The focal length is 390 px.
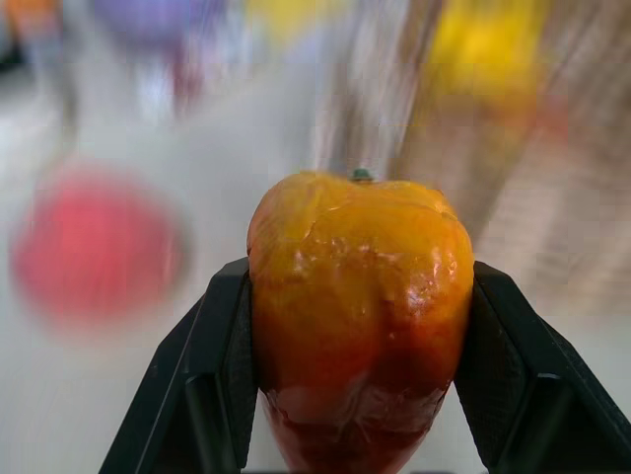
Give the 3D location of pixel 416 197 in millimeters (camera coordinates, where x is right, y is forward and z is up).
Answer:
(21, 82, 9)

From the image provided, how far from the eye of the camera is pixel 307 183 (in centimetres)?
8.4

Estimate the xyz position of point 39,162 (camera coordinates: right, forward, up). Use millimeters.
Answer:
(-194, 270, 54)

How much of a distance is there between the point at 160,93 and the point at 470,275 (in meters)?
0.336

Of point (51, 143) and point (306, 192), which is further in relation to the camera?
point (51, 143)

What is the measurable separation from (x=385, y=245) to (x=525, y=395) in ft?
0.109

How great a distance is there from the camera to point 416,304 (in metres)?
0.068

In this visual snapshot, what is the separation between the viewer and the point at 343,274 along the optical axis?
69mm

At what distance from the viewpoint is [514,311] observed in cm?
7.0

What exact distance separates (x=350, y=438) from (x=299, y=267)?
3.8cm

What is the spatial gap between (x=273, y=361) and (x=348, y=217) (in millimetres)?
31

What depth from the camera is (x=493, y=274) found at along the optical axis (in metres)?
0.080

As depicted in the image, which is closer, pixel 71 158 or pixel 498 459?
pixel 498 459

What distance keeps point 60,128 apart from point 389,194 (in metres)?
0.310

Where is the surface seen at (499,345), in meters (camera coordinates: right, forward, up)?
(0.032, 0.067, -0.019)

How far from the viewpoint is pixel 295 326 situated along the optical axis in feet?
0.230

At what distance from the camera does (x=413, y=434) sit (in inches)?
3.25

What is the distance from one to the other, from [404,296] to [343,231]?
0.053ft

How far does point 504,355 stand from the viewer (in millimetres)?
66

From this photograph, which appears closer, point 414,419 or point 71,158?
point 414,419

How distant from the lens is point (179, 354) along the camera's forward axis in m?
0.066
